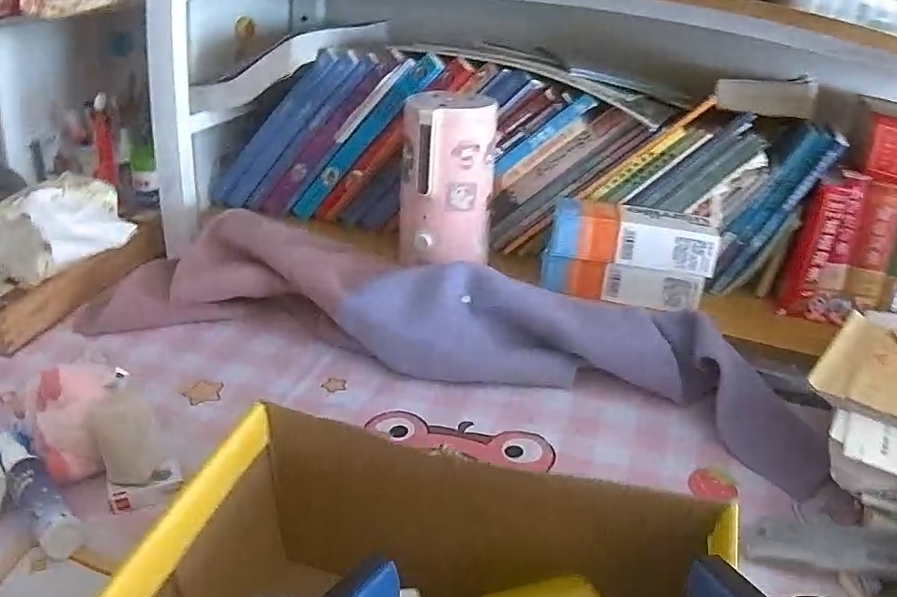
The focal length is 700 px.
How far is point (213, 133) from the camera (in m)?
0.67
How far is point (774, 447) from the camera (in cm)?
53.6
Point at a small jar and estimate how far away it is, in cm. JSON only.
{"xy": [126, 435], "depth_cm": 39.6}
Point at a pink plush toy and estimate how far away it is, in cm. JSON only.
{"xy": [69, 417], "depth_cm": 39.9}
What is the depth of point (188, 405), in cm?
51.2
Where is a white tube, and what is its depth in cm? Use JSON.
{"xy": [37, 496], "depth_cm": 36.1}
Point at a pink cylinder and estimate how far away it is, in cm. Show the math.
Position in the image: (446, 181)
Edges: (400, 176), (494, 180)
Span in the image = sqrt((494 - 400)**2 + (180 - 176)**2) = 94 px
Real span ~ 8.4 cm
Distance = focal length * real span / span in the image = 700 * 8.4 / 94 = 62.6 cm
